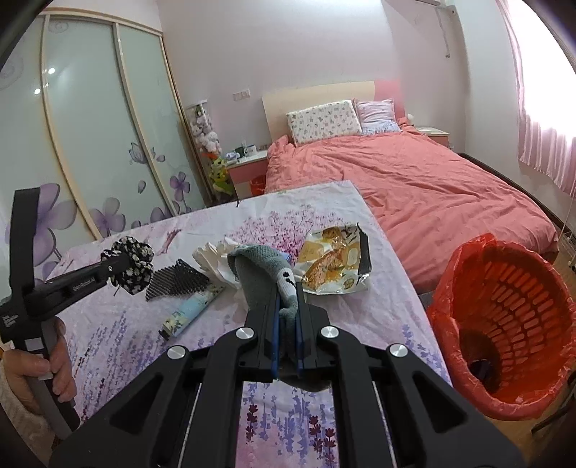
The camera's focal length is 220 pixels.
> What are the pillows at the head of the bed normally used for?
They are used to support a person's head while resting or sleeping.
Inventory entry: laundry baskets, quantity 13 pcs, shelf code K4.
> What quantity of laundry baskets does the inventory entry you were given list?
13 pcs
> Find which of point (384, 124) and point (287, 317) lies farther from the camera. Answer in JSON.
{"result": "point (384, 124)"}
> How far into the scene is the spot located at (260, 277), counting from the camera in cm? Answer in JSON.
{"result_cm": 12.8}
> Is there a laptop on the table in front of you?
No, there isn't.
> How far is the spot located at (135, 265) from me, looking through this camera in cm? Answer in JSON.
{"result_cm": 20.4}
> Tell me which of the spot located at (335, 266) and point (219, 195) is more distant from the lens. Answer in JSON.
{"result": "point (219, 195)"}
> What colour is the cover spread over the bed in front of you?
The bed cover is a coral pink colour.
